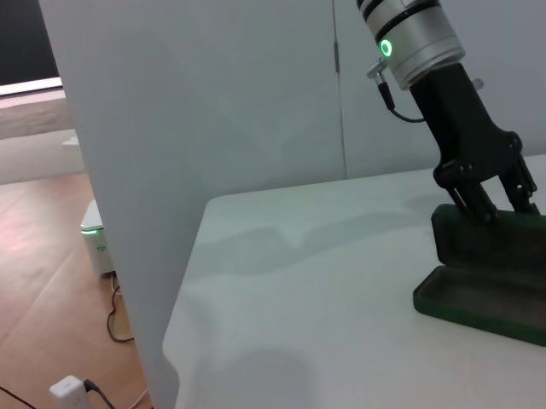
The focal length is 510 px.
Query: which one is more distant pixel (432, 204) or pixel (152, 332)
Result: Pixel (152, 332) is further.
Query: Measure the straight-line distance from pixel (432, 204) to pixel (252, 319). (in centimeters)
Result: 33.3 cm
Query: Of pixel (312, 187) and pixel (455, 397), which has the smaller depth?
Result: The closer one is pixel (455, 397).
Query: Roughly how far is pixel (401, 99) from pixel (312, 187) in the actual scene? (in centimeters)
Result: Approximately 19.5 cm.
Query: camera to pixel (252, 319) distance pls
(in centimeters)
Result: Pixel (252, 319) sits about 48.6 cm away.
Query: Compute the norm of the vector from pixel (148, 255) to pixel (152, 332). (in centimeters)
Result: I get 16.4 cm.
